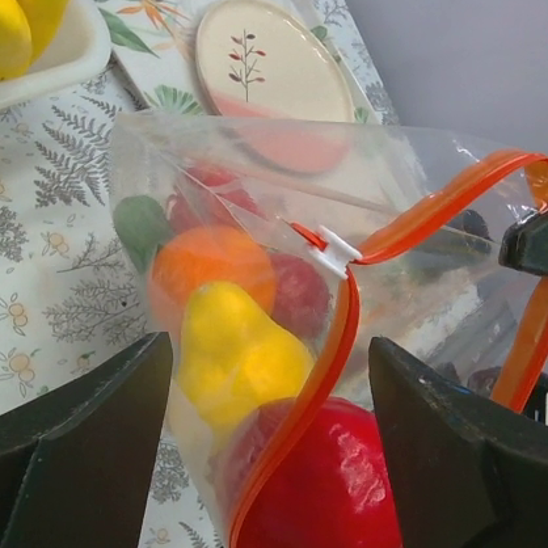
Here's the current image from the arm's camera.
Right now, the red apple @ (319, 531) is 0.07 metres from the gripper tips.
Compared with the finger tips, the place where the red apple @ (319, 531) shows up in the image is lower.
